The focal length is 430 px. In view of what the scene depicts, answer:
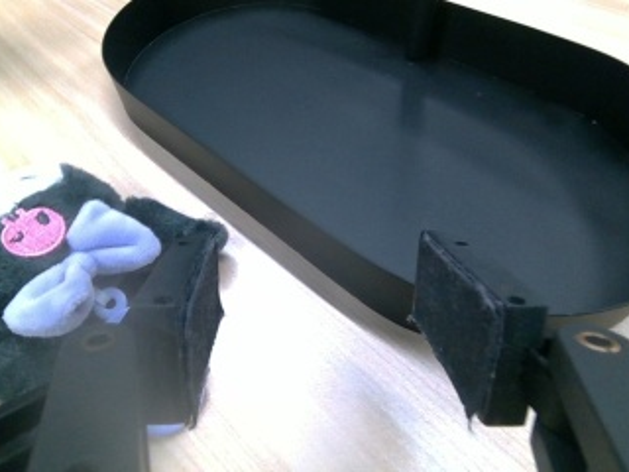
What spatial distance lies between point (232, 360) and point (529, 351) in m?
0.103

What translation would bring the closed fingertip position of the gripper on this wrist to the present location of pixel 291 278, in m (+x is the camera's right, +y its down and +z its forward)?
(-0.009, 0.008, 0.055)

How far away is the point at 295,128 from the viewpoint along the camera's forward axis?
21.7 cm

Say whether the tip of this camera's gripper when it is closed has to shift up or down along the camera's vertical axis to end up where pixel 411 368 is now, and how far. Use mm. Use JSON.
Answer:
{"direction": "down", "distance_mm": 37}

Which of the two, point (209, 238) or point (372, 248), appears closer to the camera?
point (209, 238)

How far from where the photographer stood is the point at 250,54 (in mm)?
258

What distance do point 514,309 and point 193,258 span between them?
0.191ft

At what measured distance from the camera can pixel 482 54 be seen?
0.761 feet

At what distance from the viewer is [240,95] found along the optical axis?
0.768ft

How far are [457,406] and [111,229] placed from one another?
126 mm

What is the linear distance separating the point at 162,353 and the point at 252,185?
102 millimetres

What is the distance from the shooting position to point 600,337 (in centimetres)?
6.8

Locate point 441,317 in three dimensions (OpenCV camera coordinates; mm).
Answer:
(25, 16, 88)

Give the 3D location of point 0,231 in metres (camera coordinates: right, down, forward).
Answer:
(-0.098, -0.002, 0.125)

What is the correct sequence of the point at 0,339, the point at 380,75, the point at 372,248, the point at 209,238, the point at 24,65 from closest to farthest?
1. the point at 209,238
2. the point at 0,339
3. the point at 372,248
4. the point at 380,75
5. the point at 24,65

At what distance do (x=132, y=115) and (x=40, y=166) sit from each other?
0.078 meters

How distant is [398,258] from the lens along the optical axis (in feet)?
0.563

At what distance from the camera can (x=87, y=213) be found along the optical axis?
135mm

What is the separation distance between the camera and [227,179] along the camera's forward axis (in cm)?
17.7

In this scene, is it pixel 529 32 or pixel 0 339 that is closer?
pixel 0 339

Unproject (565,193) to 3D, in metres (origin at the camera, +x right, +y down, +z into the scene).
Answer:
(0.106, -0.018, 0.189)

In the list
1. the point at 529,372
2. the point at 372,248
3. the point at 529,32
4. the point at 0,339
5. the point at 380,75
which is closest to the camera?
the point at 529,372

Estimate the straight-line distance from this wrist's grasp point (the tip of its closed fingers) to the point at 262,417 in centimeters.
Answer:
5.9

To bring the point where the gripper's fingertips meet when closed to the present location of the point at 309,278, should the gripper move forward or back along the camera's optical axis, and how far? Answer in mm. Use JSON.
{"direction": "forward", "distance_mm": 55}

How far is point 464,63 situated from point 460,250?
18.9cm

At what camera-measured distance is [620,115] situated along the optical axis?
7.89 inches

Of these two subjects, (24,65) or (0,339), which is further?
(24,65)
